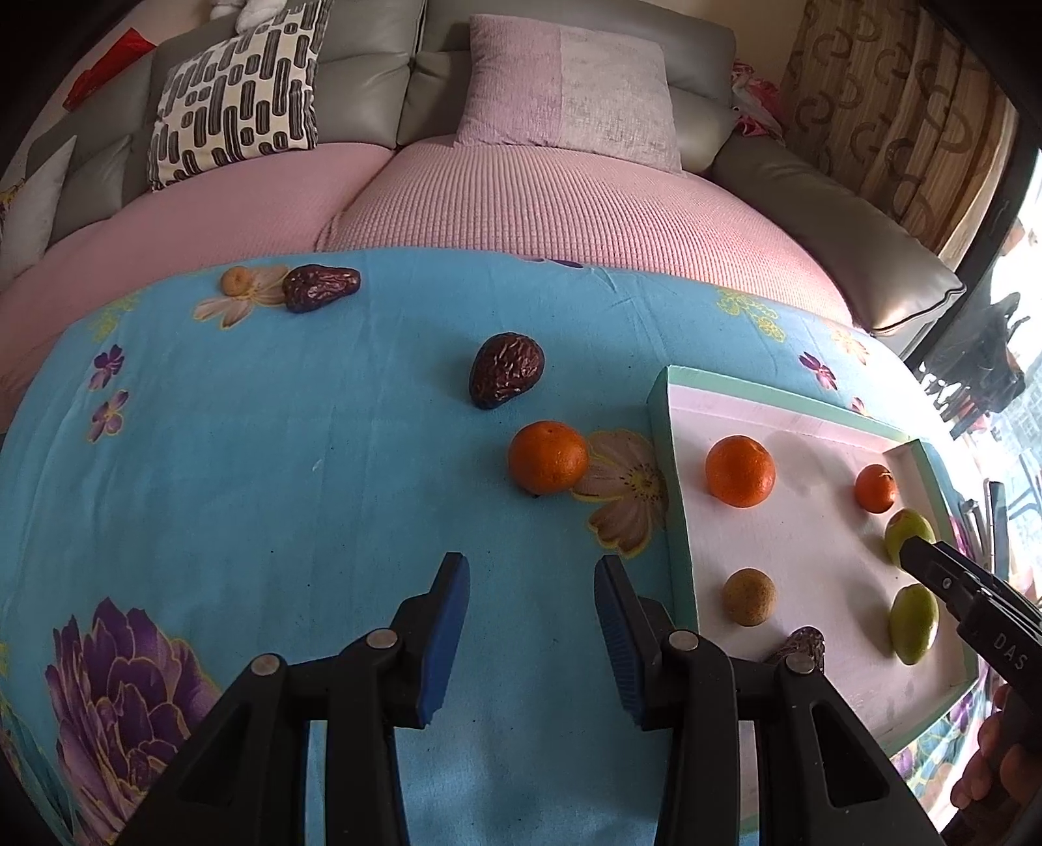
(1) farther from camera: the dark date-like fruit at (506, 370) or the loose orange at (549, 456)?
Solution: The dark date-like fruit.
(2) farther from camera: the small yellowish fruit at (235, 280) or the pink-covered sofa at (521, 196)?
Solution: The pink-covered sofa.
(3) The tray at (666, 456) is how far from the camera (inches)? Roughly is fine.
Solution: About 7 in.
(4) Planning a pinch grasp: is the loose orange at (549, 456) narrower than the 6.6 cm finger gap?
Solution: Yes.
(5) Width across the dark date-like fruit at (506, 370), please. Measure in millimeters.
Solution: About 43 mm.
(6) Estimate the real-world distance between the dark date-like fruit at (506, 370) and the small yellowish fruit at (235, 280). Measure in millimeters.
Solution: About 233 mm.
